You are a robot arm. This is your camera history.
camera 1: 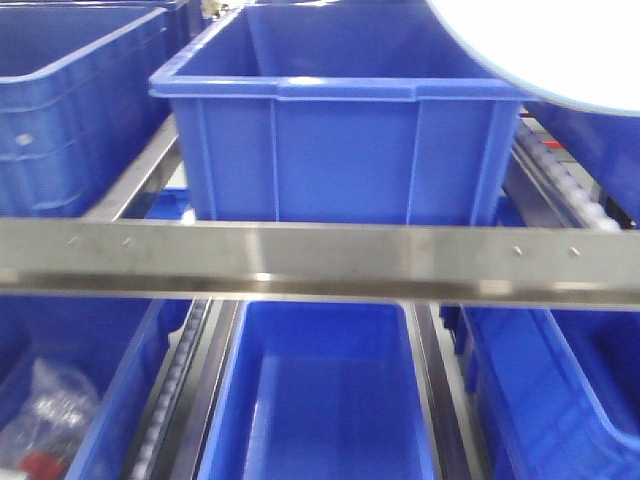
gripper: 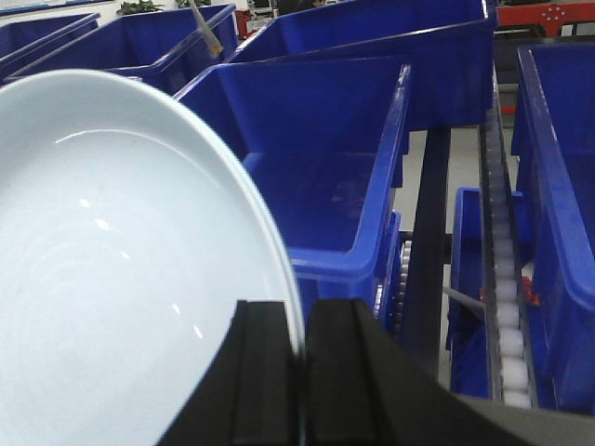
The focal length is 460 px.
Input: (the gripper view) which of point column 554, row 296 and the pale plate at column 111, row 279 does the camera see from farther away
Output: point column 554, row 296
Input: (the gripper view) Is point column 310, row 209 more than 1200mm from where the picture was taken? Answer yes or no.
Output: no
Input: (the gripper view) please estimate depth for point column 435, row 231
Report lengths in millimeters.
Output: 608mm
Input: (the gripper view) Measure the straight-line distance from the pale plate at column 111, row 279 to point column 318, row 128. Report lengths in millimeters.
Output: 683mm
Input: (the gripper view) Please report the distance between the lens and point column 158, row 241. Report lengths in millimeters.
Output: 156mm
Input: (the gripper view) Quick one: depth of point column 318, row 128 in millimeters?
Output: 818mm
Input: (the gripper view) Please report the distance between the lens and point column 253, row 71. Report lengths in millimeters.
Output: 800mm
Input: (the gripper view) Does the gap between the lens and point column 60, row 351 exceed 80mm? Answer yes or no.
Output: yes
